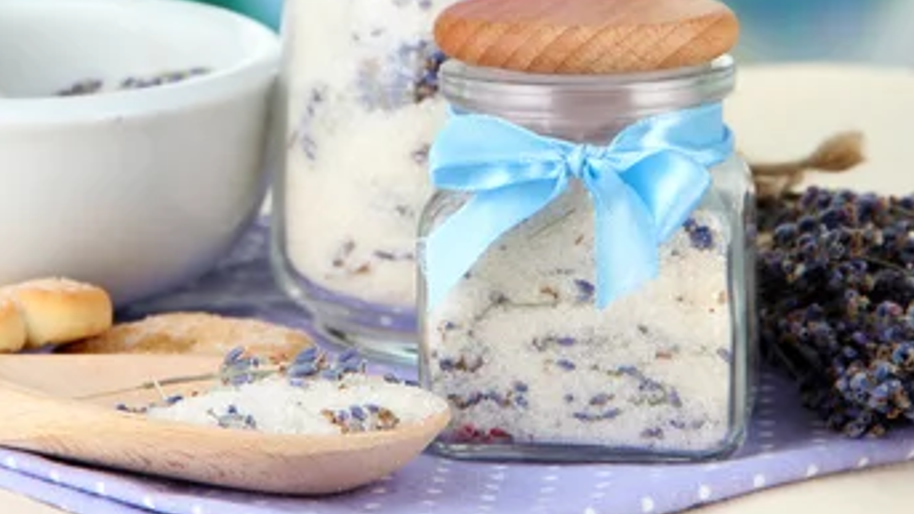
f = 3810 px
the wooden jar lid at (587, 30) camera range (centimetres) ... 76.8
